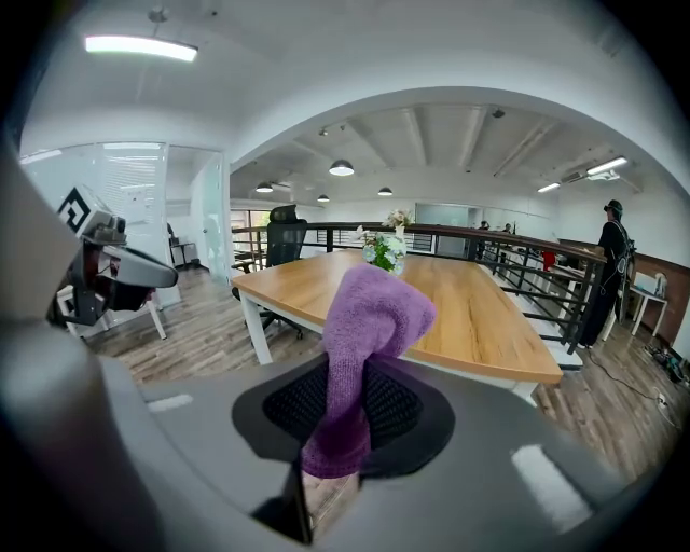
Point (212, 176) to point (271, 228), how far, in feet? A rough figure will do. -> 7 feet
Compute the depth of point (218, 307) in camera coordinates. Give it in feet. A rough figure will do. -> 6 feet
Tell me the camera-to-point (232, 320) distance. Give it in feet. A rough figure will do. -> 5 feet
